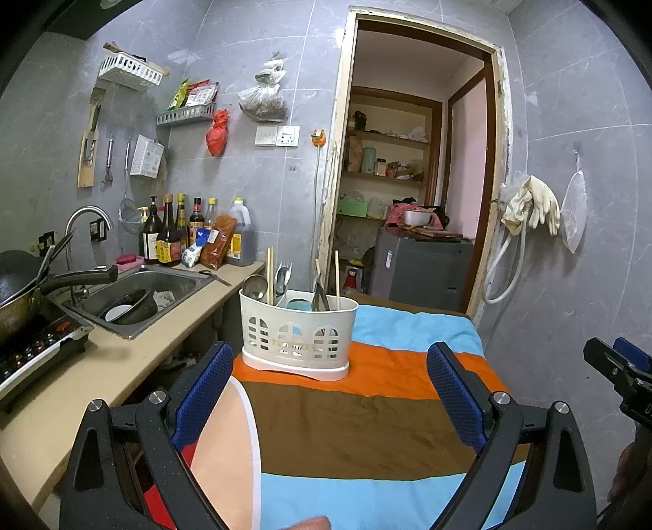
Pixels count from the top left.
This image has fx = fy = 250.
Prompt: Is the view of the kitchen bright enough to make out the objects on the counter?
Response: Yes, it is evenly lit and clear.

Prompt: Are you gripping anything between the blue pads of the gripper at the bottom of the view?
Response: No, the space between the blue pads is empty.

Prompt: Say whether the white slotted utensil holder at pixel (296, 334) sits closer to the lens than the open doorway at pixel (408, 196) does.
Response: yes

Prompt: Range to pixel (150, 321)? Tell me briefly.
Response: 450 millimetres.

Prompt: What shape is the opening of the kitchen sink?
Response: The sink is roughly rectangular with rounded corners.

